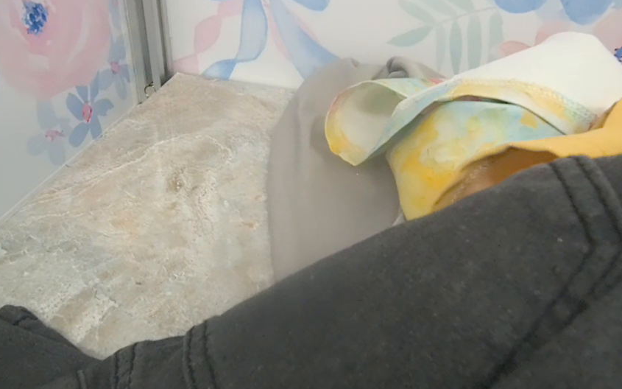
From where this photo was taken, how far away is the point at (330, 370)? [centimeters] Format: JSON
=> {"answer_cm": 13.5}
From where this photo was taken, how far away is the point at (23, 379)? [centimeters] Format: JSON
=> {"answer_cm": 20.6}
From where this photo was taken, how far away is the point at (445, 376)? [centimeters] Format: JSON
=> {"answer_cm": 12.1}
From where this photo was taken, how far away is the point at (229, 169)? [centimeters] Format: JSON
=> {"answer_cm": 37.1}
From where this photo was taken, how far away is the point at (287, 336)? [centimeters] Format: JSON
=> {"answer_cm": 14.8}
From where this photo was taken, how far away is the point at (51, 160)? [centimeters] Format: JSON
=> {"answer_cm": 42.8}
